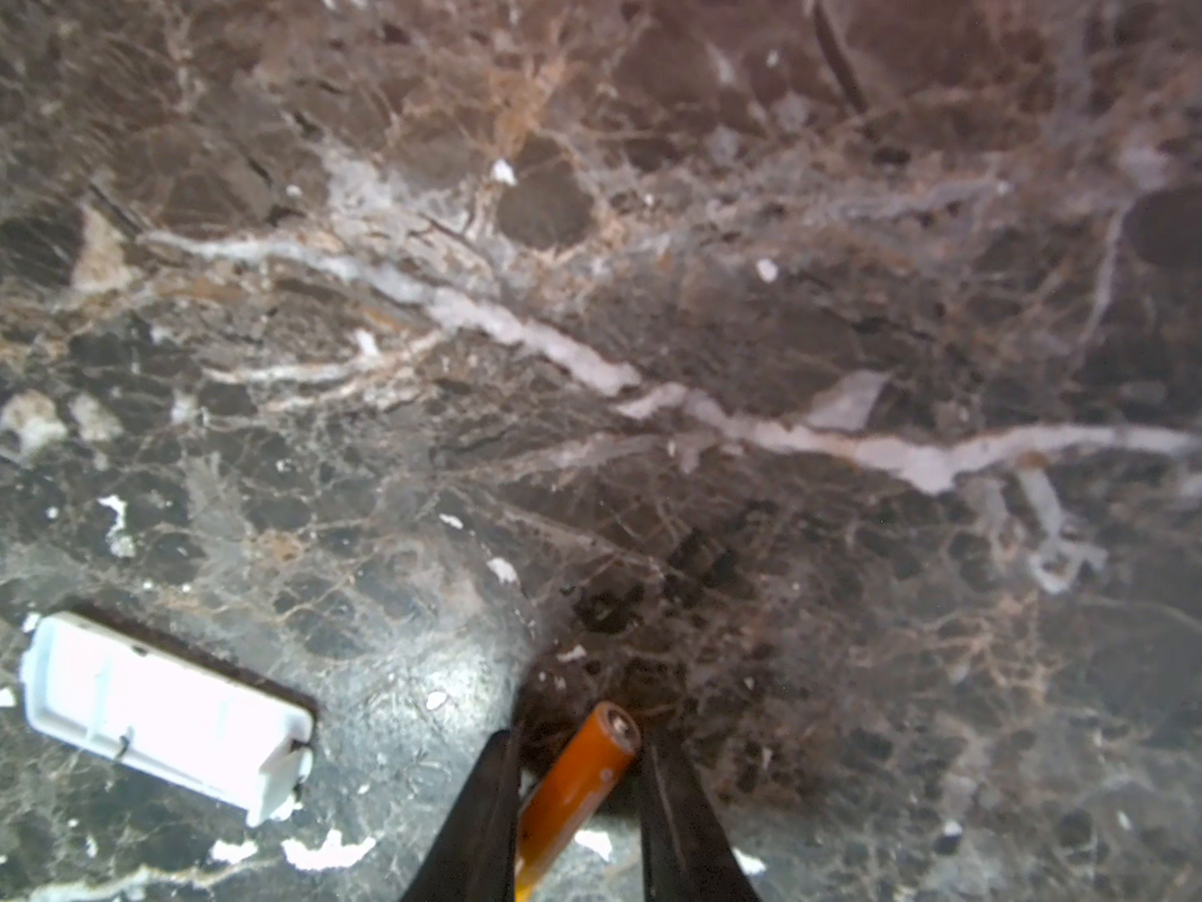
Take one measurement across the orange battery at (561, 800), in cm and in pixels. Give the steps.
True span ≈ 1.1 cm
Edge pixels: (538, 783), (587, 819)
Span in the image = √((587 − 538)² + (819 − 783)²) = 61 px
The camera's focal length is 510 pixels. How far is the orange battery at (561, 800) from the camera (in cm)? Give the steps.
Distance from the camera = focal length × true span ÷ span in the image = 510 × 1.1 ÷ 61 = 9.2 cm
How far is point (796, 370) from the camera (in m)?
0.08
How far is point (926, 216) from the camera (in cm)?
7.9
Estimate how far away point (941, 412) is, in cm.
8.3
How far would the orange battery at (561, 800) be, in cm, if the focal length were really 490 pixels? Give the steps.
Distance from the camera = focal length × true span ÷ span in the image = 490 × 1.1 ÷ 61 = 8.8 cm
